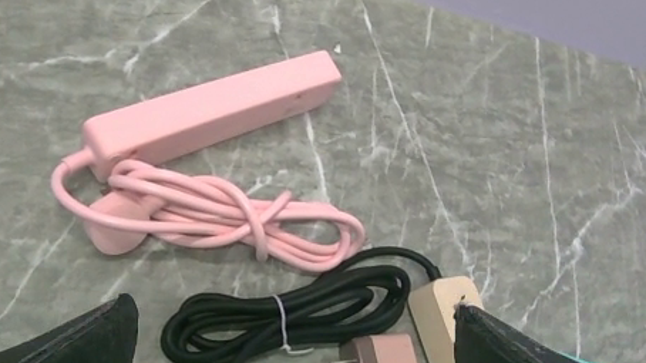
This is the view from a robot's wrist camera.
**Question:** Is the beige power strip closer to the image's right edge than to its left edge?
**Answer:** yes

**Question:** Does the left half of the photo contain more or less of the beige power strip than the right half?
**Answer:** less

